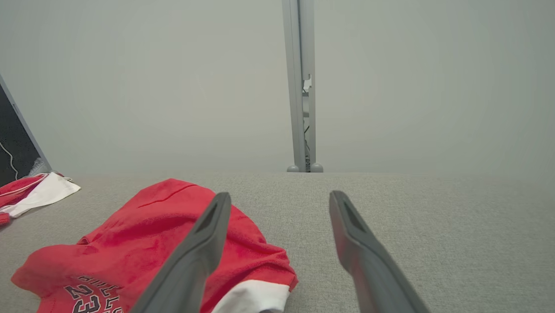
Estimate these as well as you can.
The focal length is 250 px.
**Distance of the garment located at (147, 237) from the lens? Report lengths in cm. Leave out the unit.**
23.4

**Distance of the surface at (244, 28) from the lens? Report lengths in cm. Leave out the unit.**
64.3

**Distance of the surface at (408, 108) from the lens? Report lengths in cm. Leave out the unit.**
65.7

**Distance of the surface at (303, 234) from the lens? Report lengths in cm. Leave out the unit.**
29.2

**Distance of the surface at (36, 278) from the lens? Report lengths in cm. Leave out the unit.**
21.2

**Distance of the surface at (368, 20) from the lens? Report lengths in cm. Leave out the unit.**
59.5

